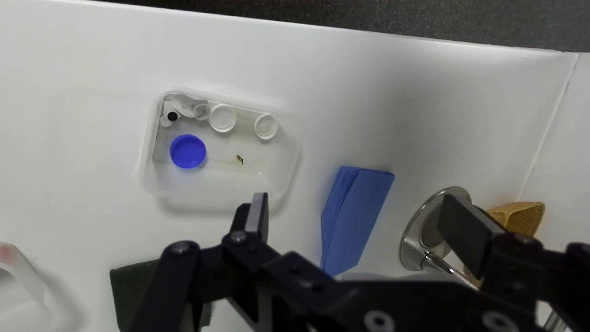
### Getting the blue cloth at column 361, row 186 to the cap at column 187, row 146 means moving it which way on screen, right or left?
left

### In terms of width, is the cap at column 187, row 146 smaller than 5 cm?
yes

